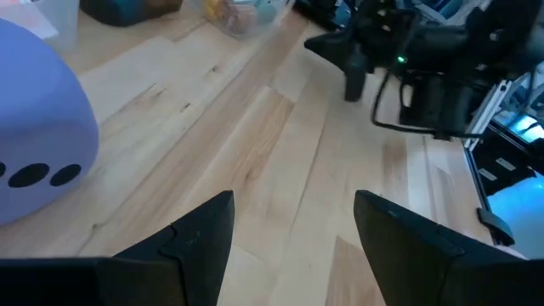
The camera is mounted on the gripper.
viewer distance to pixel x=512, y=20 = 27 centimetres
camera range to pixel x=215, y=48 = 34 centimetres
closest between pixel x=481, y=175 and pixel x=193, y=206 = pixel x=193, y=206
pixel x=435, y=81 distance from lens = 33 centimetres
